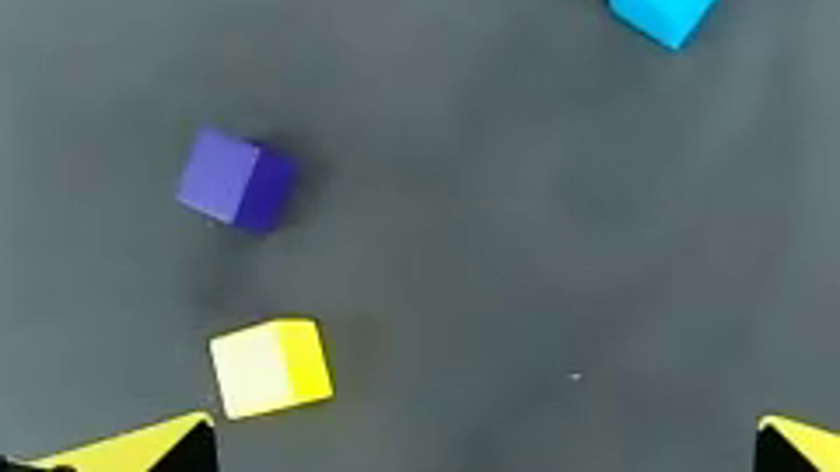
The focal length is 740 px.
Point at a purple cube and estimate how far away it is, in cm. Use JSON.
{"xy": [232, 183], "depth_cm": 26.3}
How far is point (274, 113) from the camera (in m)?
0.297
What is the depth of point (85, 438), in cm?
29.2
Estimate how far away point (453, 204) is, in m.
0.270
